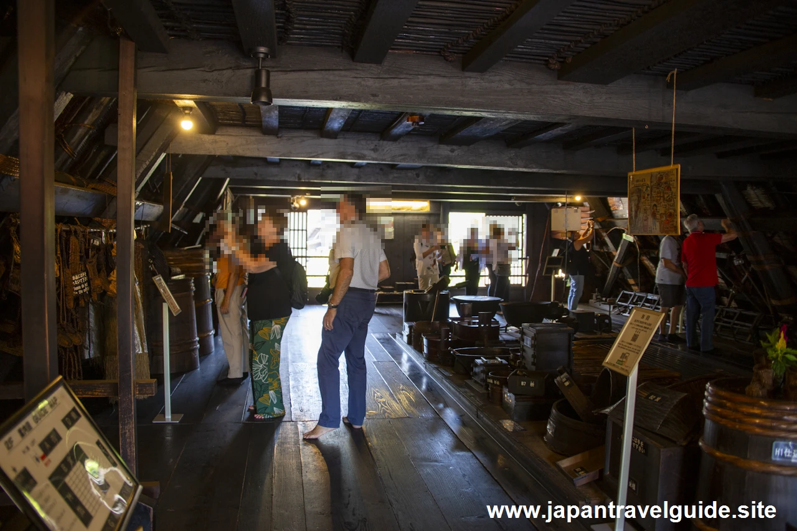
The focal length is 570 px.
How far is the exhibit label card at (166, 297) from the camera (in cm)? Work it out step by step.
Opposite edges: (155, 275), (178, 314)
Actual size ≈ 33.7 cm
Size in pixels = sqrt((178 - 155)^2 + (314 - 275)^2) = 45 px
Depth = focal length * actual size / size in pixels = 570 * 33.7 / 45 = 426.9 cm
